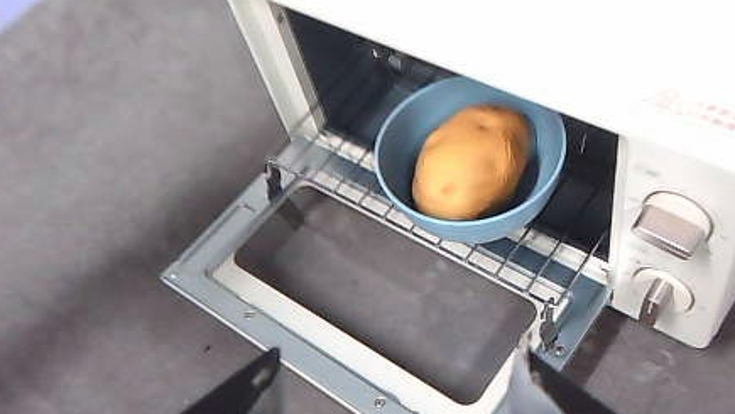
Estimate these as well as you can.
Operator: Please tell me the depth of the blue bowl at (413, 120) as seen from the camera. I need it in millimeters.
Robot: 510
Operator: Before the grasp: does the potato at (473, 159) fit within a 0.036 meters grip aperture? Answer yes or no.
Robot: No.
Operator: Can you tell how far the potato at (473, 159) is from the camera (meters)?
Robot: 0.462
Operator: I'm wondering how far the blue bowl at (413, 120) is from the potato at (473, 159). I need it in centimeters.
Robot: 6.7
